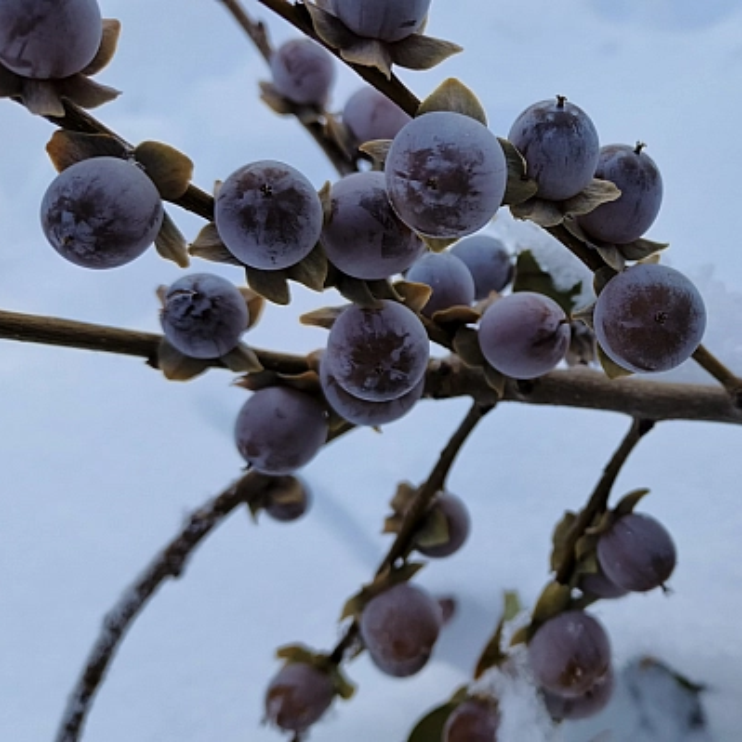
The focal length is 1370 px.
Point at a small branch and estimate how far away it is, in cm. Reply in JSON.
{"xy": [417, 514], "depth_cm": 27.7}
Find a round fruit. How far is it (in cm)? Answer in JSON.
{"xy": [101, 212], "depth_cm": 18.7}
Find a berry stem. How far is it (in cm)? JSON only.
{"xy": [599, 497], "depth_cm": 27.1}
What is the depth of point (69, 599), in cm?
32.3
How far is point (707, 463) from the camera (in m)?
0.36
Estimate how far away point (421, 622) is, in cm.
27.3
